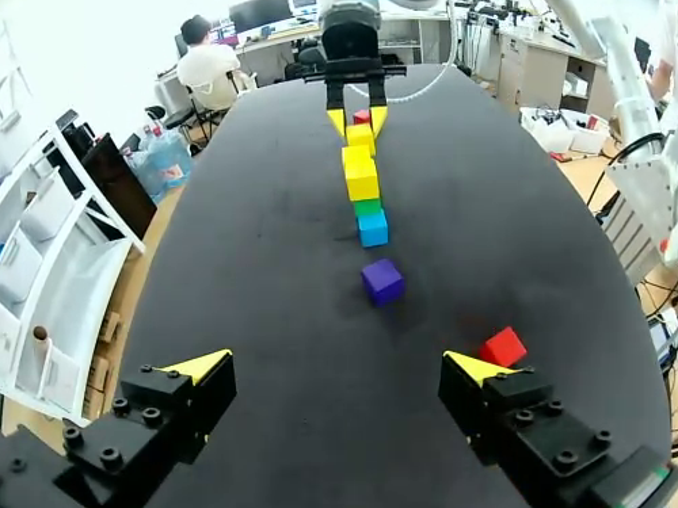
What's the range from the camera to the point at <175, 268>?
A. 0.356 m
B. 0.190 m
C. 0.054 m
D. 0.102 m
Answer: A
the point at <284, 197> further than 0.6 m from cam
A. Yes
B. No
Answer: B
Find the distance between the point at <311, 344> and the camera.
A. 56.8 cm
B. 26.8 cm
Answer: B
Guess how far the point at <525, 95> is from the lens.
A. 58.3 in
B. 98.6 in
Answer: A
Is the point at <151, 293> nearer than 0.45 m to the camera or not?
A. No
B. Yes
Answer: B
